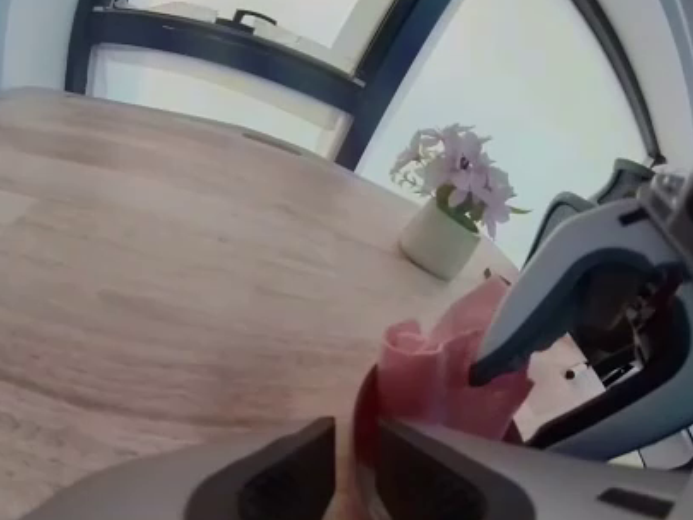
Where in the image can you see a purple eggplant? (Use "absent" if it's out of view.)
absent

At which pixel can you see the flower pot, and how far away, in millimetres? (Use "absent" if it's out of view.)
<442, 226>, 323 millimeters

